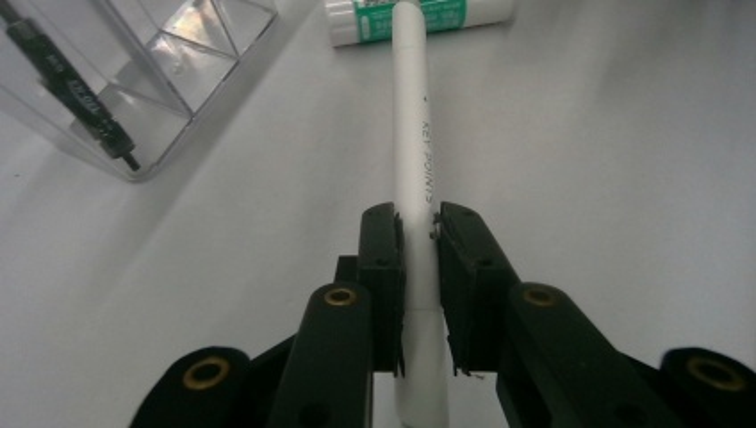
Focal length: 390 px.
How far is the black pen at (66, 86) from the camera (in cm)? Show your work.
Real size ~ 1.1 cm
Edges: (56, 95), (80, 76)
Size in the image = sqrt((80 - 56)**2 + (95 - 76)**2) = 31 px
Depth = focal length * real size / size in the image = 390 * 1.1 / 31 = 13.8 cm
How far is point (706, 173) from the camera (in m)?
0.17
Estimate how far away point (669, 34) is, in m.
0.20
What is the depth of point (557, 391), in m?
0.05
